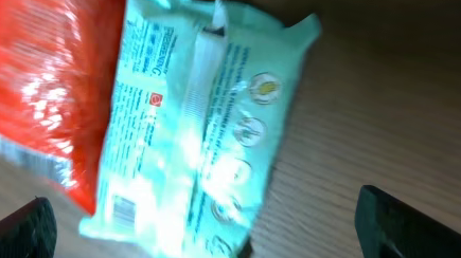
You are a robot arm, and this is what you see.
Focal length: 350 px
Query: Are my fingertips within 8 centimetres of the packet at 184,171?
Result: Yep
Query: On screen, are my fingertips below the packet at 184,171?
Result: Yep
